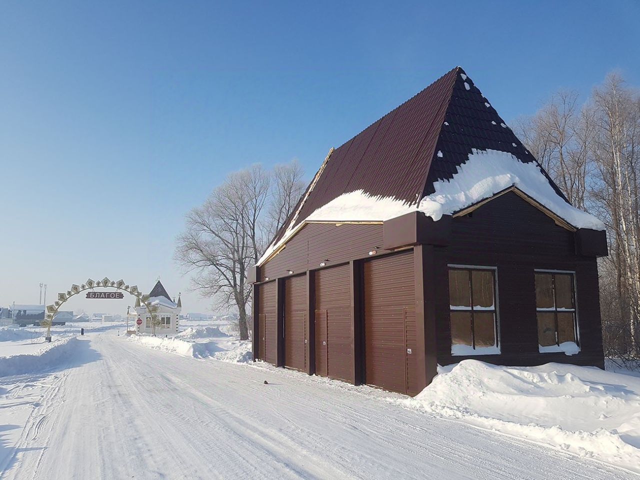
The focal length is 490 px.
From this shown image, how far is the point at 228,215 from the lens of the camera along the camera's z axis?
148ft

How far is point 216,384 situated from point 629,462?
11070mm

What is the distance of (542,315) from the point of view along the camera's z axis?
13805mm

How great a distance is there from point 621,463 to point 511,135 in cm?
1173

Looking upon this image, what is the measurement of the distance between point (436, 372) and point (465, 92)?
910 centimetres

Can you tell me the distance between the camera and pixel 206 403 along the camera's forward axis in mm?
11086

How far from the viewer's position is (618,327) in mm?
19109

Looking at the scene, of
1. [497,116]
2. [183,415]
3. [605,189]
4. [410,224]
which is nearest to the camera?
[183,415]

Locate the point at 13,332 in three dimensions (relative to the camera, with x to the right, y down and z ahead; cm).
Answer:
(-3455, 1046, 5534)

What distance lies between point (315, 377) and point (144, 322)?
5506 cm

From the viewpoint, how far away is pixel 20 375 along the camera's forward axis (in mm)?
19406

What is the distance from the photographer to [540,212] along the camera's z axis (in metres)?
14.1

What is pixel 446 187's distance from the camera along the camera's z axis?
13094 mm

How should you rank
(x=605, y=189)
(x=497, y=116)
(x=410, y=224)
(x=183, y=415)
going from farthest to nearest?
(x=605, y=189), (x=497, y=116), (x=410, y=224), (x=183, y=415)

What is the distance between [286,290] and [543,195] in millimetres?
11360

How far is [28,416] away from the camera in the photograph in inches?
402

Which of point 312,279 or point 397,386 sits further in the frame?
point 312,279

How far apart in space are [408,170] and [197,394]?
28.1ft

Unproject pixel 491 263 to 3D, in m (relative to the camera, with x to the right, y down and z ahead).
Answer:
(4.60, 0.64, 13.17)

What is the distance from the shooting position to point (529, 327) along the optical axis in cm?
1330

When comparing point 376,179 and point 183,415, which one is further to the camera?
point 376,179

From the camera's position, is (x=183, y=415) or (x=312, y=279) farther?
(x=312, y=279)

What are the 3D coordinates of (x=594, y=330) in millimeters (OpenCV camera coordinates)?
(7995, 2641, 14273)
